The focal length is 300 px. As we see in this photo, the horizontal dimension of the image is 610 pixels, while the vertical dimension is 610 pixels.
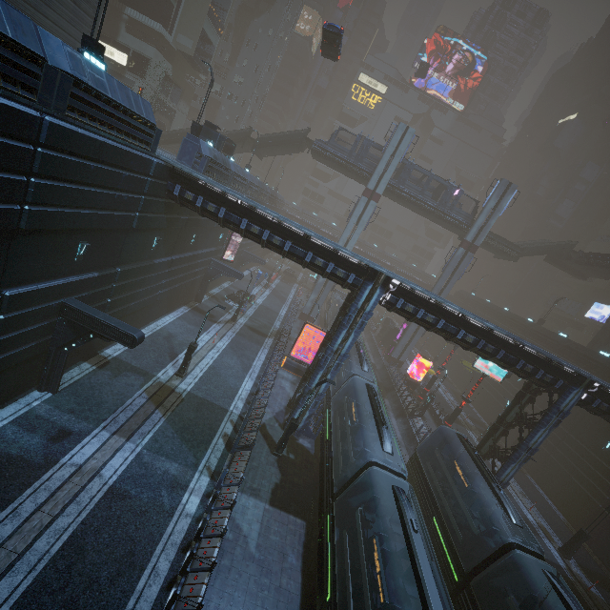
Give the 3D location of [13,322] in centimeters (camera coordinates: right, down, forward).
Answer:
(-1084, 66, 1136)

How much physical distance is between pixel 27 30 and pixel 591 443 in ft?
144

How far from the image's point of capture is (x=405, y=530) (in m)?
10.4

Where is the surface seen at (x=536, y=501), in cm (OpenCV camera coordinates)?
(1915, 1630, 2527)

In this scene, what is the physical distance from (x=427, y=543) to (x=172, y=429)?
15.3 meters

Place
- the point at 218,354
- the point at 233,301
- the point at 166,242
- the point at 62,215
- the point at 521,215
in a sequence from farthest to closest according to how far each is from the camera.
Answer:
the point at 521,215 → the point at 233,301 → the point at 218,354 → the point at 166,242 → the point at 62,215

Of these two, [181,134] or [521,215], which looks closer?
[181,134]

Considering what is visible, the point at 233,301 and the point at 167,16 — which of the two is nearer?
the point at 233,301

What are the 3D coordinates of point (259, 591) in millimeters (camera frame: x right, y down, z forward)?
(-1688, 10682, 11375)

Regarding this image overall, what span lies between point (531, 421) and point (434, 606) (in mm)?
16643

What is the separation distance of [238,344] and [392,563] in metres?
19.9

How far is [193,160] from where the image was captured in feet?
68.4

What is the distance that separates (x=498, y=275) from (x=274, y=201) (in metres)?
62.5

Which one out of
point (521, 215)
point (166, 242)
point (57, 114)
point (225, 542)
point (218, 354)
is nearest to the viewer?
point (57, 114)

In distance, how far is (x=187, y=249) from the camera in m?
24.3

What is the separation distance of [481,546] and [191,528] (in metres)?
15.3

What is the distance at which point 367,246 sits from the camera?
261 ft

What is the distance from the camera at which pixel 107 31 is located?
37312 mm

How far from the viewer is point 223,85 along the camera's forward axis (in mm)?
55906

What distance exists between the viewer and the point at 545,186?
74250mm

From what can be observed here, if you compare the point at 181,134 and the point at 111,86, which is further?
the point at 181,134

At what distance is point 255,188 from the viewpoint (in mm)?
35875

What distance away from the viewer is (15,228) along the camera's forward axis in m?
9.70
